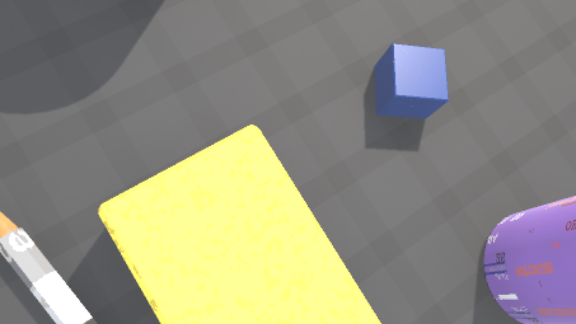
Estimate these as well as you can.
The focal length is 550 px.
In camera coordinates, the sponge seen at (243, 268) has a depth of 200 mm.
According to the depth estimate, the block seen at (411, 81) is 241 mm from the camera.
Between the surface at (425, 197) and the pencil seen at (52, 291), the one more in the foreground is the pencil seen at (52, 291).
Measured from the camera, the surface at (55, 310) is 207 mm away.
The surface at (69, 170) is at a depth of 231 mm.
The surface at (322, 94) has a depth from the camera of 260 mm.
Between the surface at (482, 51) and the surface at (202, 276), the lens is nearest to the surface at (202, 276).
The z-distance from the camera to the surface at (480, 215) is 259 mm.
